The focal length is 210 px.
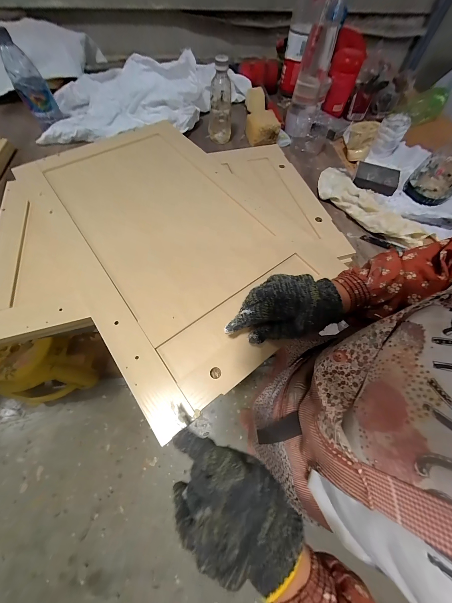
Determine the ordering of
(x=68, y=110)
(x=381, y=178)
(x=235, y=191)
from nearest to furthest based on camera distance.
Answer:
(x=235, y=191), (x=381, y=178), (x=68, y=110)

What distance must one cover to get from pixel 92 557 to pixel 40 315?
3.481ft

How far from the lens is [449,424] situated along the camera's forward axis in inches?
5.78

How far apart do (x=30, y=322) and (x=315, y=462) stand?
43.8 centimetres

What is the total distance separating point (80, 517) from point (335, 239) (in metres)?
1.329

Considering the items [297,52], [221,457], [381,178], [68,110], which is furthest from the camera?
[68,110]

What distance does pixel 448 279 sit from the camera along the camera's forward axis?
9.59 inches

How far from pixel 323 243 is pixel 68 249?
466 mm

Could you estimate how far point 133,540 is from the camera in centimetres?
82.0

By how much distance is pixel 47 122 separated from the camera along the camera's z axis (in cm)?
56.6

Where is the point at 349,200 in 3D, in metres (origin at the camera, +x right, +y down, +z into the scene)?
(0.281, -0.229, 0.485)

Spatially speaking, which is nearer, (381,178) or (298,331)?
(298,331)

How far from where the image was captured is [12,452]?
0.933 m

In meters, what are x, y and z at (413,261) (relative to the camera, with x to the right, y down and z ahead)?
(0.237, -0.050, 0.270)

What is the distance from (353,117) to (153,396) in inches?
36.34

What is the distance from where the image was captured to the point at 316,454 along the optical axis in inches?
9.69

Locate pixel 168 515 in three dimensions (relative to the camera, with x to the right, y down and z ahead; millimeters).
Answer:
(-234, 872, 873)

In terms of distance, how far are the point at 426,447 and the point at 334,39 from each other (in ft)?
2.472

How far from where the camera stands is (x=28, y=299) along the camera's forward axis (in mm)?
342

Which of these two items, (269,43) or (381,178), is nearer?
(381,178)

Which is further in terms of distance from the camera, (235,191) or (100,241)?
(235,191)

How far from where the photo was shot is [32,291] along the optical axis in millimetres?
347

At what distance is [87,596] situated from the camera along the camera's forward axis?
743 millimetres
